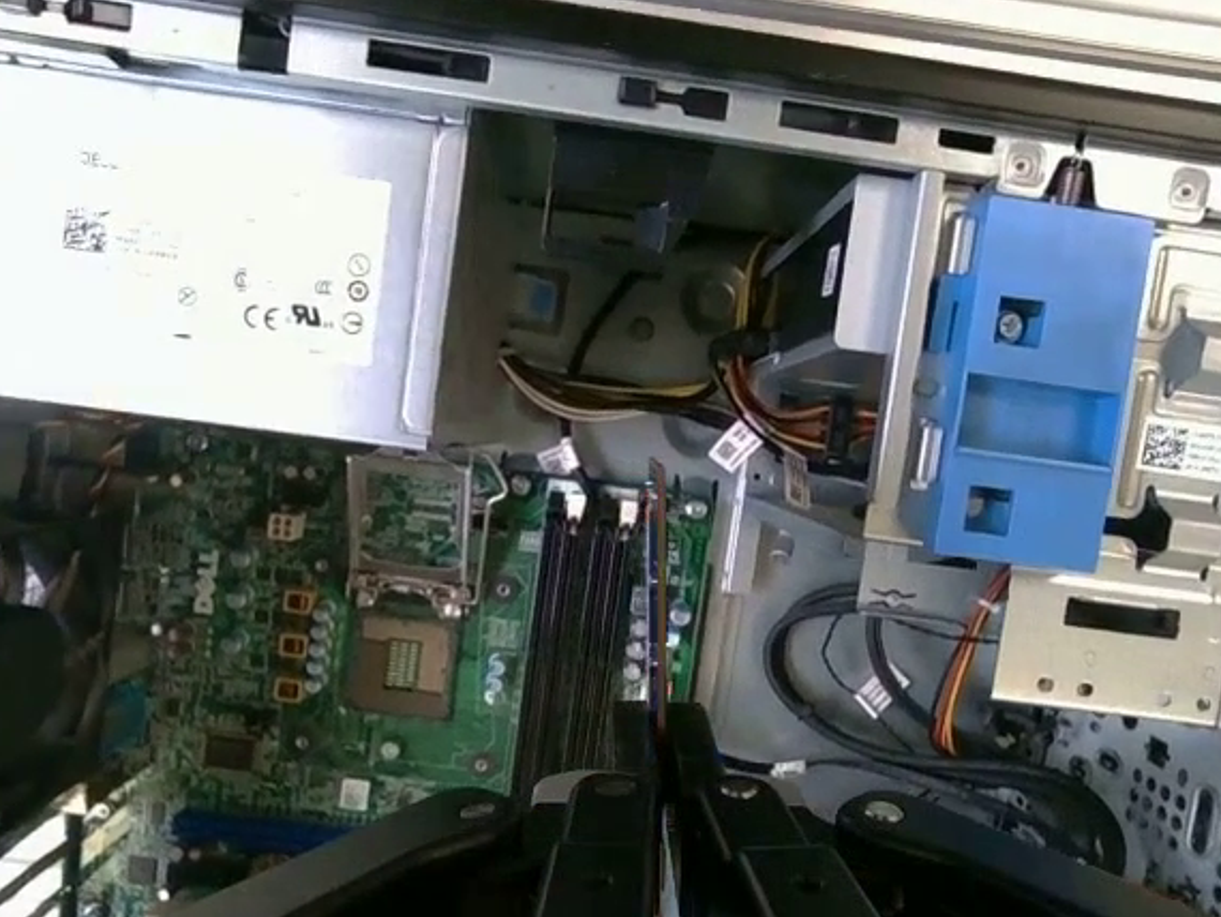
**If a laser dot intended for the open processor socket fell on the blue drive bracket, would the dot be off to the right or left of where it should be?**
right

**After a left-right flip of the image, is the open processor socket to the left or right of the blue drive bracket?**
right

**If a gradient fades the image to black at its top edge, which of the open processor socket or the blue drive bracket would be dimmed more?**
the blue drive bracket

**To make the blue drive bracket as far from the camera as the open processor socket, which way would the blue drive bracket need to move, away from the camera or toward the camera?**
away from the camera

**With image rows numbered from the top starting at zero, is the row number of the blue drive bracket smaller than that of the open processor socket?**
yes

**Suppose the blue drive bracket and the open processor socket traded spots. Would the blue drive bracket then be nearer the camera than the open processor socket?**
no

